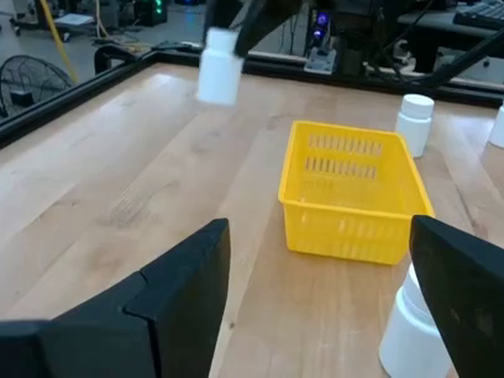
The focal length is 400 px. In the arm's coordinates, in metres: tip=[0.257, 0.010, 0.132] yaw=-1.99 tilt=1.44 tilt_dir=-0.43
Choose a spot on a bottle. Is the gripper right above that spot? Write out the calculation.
Bottle: pixel (414, 329)
Going straight down, the gripper lands: below the image
Gap right in the image ~ 0.073 m
Gap up in the image ~ 0.060 m
Image right, in the arm's axes = (cos(yaw), sin(yaw)) = (cos(-1.99), sin(-1.99)) = (-0.407, -0.913)
Image up, in the arm's axes = (-sin(yaw), cos(yaw)) = (0.913, -0.407)
Move = gap right * image right + gap up * image up = 0.073 * (-0.407, -0.913) + 0.060 * (0.913, -0.407) = (0.025, -0.091) m
Target = tip + move = (0.257, 0.010) + (0.025, -0.091) = (0.282, -0.081) m
Distance to move = sqrt(0.025**2 + (-0.091)**2) = 0.094 m
Lined up (within 0.02 m)? 0.094 >= 0.02, so no
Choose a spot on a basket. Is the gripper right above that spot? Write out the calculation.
Basket: pixel (352, 185)
Going straight down, the gripper lands: below the image
Gap right in the image ~ 0.080 m
Gap up in the image ~ 0.274 m
Image right, in the arm's axes = (cos(yaw), sin(yaw)) = (cos(-1.99), sin(-1.99)) = (-0.407, -0.913)
Image up, in the arm's axes = (-sin(yaw), cos(yaw)) = (0.913, -0.407)
Move = gap right * image right + gap up * image up = 0.080 * (-0.407, -0.913) + 0.274 * (0.913, -0.407) = (0.218, -0.185) m
Target = tip + move = (0.257, 0.010) + (0.218, -0.185) = (0.475, -0.175) m
Distance to move = sqrt(0.218**2 + (-0.185)**2) = 0.286 m
Lined up (within 0.02 m)? 0.286 >= 0.02, so no
